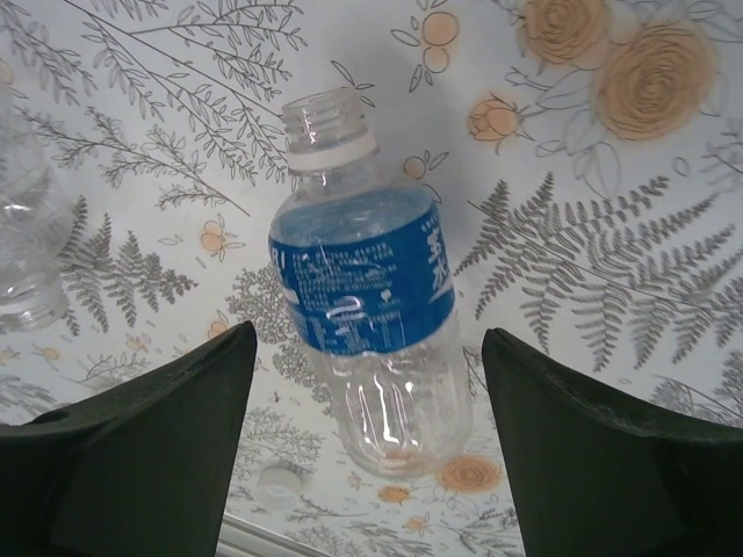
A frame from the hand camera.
1. Can you tell how far the blue-label bottle at (366, 290) is from the camera? In cm, please. Answer in JSON.
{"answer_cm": 15.0}
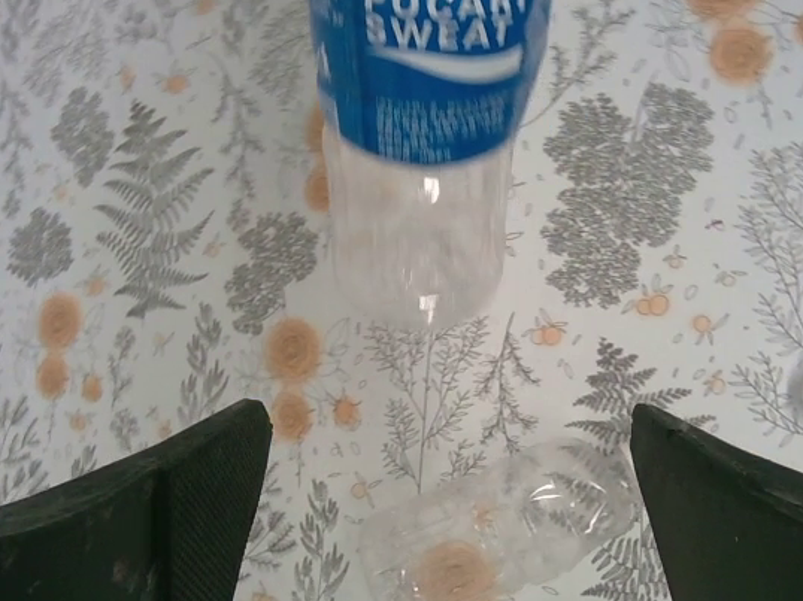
2. Can you tell how far the blue-label bottle at (420, 131) is from the camera? In cm, please. Answer in JSON.
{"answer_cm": 15.1}
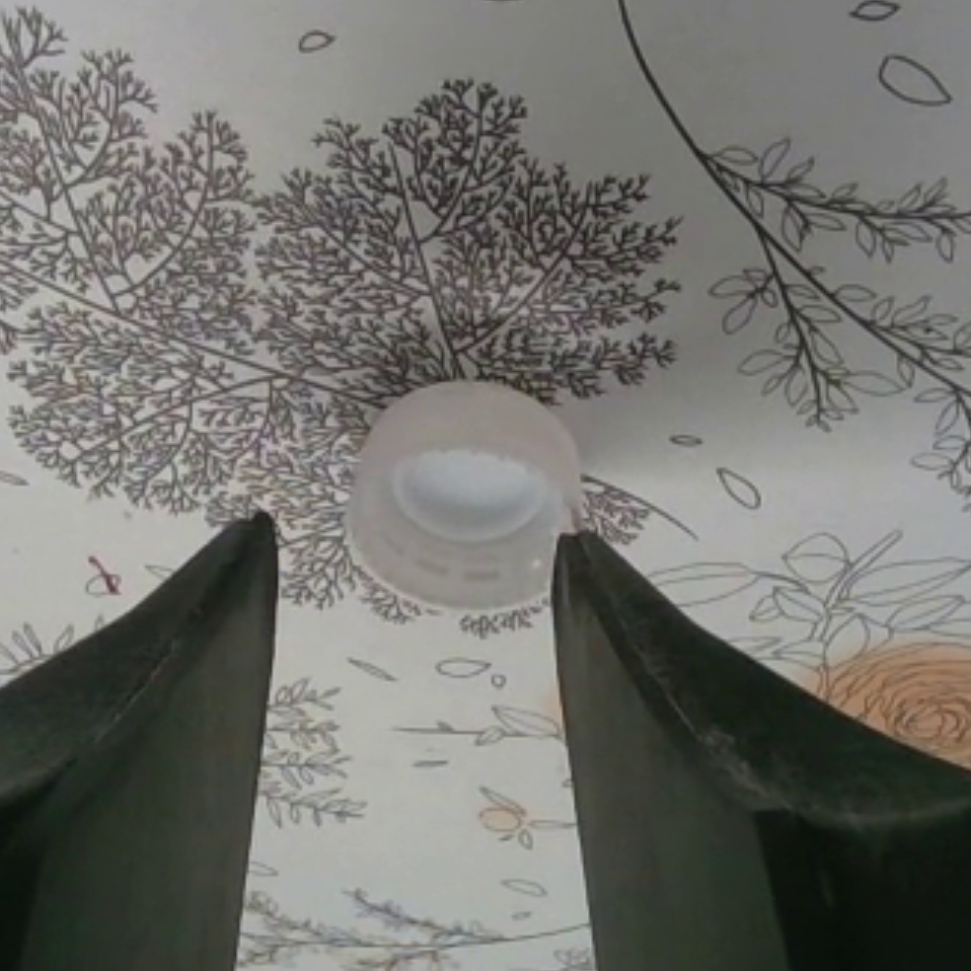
3. Can you tell how far the white bottle cap is from the camera? In cm, please. Answer in JSON.
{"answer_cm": 15.4}
